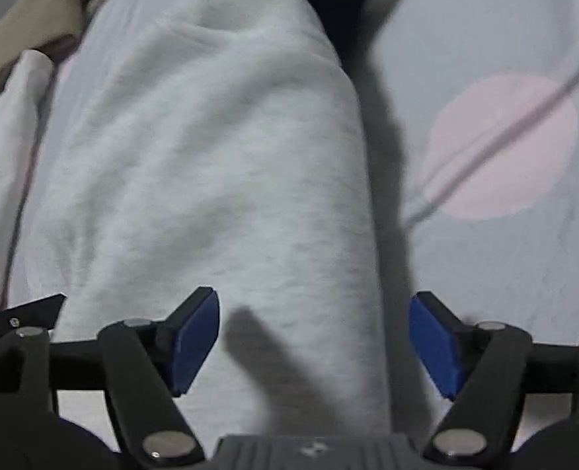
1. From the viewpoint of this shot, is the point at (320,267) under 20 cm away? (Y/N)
Y.
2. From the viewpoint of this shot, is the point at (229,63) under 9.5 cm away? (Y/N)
N.
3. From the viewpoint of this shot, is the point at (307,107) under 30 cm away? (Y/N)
Y.
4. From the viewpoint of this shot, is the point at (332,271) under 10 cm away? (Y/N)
N.
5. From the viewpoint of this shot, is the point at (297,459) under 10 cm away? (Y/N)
Y.
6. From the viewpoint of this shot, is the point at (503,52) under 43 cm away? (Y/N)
Y.
